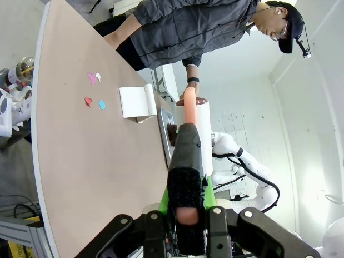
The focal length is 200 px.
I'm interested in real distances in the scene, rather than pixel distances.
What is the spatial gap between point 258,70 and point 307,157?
198.2 centimetres

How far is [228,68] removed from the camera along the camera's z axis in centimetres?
377.0

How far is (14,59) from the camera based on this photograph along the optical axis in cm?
92.3

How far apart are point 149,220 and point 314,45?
2887mm

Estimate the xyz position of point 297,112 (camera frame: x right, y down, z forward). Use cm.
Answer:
(216.5, -30.8, 299.8)

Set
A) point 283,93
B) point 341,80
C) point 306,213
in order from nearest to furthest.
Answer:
point 341,80
point 306,213
point 283,93

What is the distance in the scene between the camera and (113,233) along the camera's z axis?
8.6 cm

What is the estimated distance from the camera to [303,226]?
3031 mm

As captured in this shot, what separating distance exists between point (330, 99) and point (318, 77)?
0.362 metres

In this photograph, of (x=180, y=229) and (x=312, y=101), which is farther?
(x=312, y=101)

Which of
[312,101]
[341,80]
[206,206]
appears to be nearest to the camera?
[206,206]

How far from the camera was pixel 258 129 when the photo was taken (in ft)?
12.923

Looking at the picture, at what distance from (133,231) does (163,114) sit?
112.4cm

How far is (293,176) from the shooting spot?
3.502 meters

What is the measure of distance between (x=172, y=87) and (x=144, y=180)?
4.598ft

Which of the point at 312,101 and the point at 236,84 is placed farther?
the point at 236,84

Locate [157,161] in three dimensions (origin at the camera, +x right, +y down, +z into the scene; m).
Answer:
(-0.064, 0.141, 0.877)

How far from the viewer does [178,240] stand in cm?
10.9

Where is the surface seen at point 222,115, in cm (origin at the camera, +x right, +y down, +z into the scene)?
(109.6, -29.9, 420.5)

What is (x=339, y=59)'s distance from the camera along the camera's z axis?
1.547m

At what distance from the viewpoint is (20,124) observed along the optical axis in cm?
61.6

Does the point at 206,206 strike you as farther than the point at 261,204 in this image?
No

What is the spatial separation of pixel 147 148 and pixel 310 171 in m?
3.151
